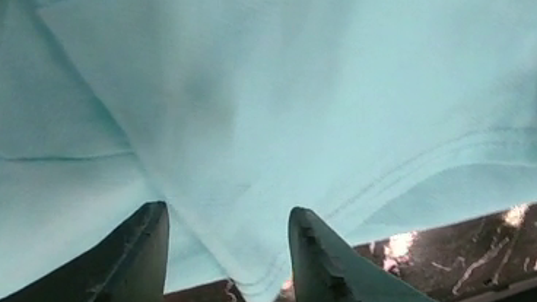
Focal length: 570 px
If you were aiming the camera, would you swing it left or right to put the turquoise cloth located at (368, 8) dead centre? Right
Were the turquoise cloth located at (368, 8) exchanged with an item placed at the very middle of the picture, in which direction, right or left, would the item be carried? Right
